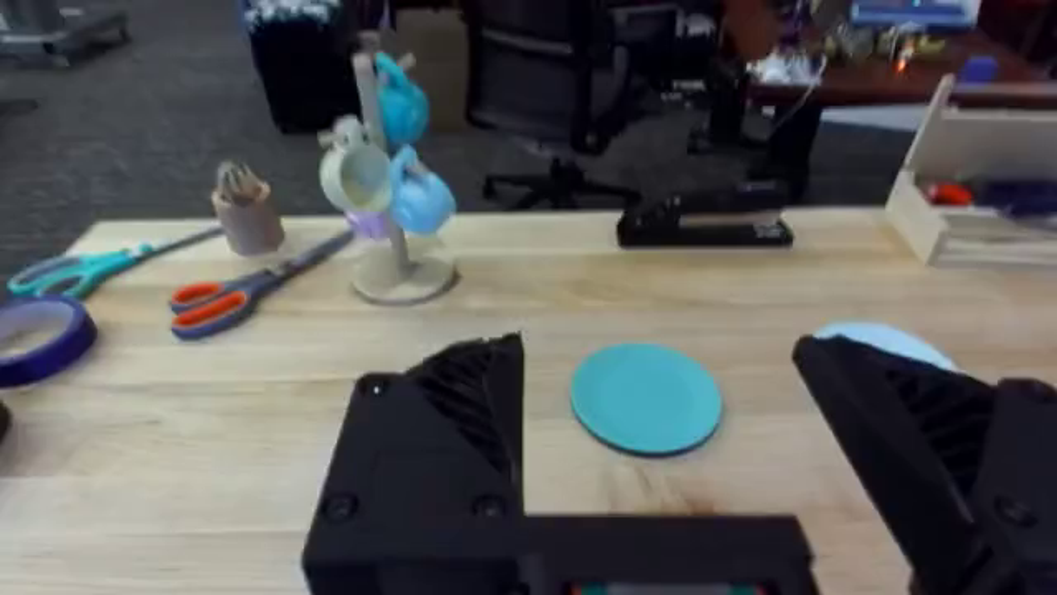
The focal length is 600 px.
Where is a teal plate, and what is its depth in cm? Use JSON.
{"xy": [646, 397], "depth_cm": 46.7}
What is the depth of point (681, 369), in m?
0.49
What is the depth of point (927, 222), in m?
0.61
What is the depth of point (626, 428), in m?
0.44
